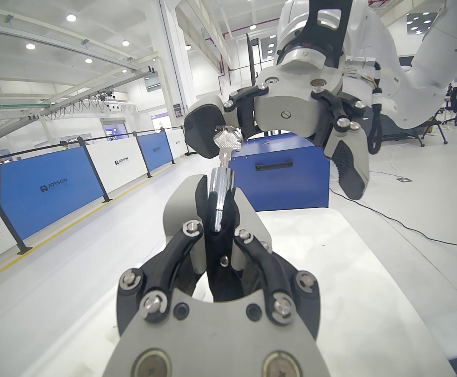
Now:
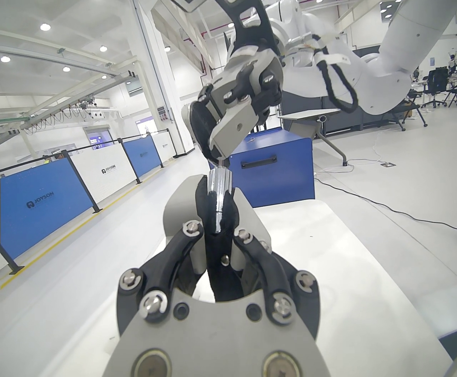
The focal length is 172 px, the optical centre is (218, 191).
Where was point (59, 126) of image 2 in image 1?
[77, 115]
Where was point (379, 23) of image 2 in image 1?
[405, 34]
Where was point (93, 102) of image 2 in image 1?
[112, 95]
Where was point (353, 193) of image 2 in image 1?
[366, 206]
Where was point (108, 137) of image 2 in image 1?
[123, 129]
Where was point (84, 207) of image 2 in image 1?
[95, 196]
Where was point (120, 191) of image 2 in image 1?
[131, 183]
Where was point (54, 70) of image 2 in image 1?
[77, 61]
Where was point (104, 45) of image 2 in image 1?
[126, 39]
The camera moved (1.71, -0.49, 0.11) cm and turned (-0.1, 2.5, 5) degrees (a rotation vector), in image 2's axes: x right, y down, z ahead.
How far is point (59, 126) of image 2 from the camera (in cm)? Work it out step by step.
Match in image 1: (77, 115)
Lens distortion: too large to triangulate
Depth: about 478.2 cm
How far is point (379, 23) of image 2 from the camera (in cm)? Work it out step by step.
Match in image 1: (405, 34)
Lens distortion: too large to triangulate
Depth: about 367.6 cm
